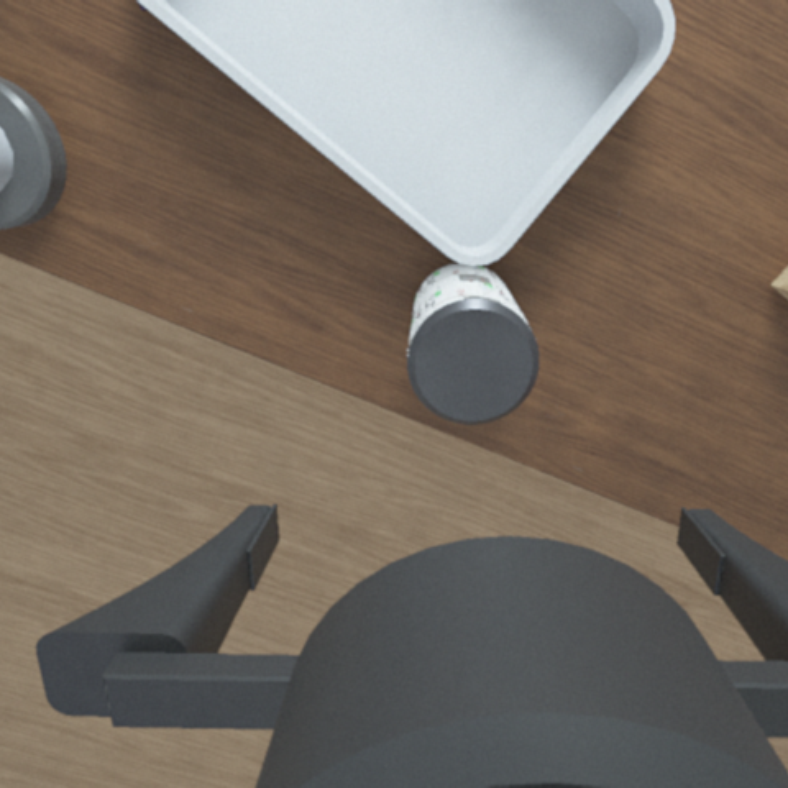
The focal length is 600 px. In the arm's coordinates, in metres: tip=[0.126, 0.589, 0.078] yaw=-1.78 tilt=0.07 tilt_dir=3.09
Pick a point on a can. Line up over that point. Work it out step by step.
Can: at (470, 347)
Spot straight below the gripper: (456, 355)
Error right in the picture ≈ 0.007 m
Error up in the picture ≈ 0.004 m
Picture right, in the arm's axes = (cos(yaw), sin(yaw)) = (cos(-1.78), sin(-1.78)) = (-0.208, -0.978)
Picture up, in the arm's axes = (-sin(yaw), cos(yaw)) = (0.978, -0.208)
Move = error right · picture right + error up · picture up = 0.007 · (-0.208, -0.978) + 0.004 · (0.978, -0.208) = (0.002, -0.008) m
New position = tip + move = (0.126, 0.589) + (0.002, -0.008) = (0.128, 0.581) m
Distance to move = √(0.002² + (-0.008)²) = 0.008 m
Lined up already (within 0.02 m)? 0.008 < 0.02, so yes
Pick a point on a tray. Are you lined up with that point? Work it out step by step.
Tray: at (440, 94)
Spot straight below the gripper: (456, 355)
Error right in the picture ≈ -0.007 m
Error up in the picture ≈ 0.126 m
Picture right, in the arm's axes = (cos(yaw), sin(yaw)) = (cos(-1.78), sin(-1.78)) = (-0.208, -0.978)
Picture up, in the arm's axes = (-sin(yaw), cos(yaw)) = (0.978, -0.208)
Move = error right · picture right + error up · picture up = -0.007 · (-0.208, -0.978) + 0.126 · (0.978, -0.208) = (0.125, -0.019) m
New position = tip + move = (0.126, 0.589) + (0.125, -0.019) = (0.251, 0.570) m
Distance to move = √(0.125² + (-0.019)²) = 0.126 m
Lined up (within 0.02 m)? 0.126 ≥ 0.02, so no
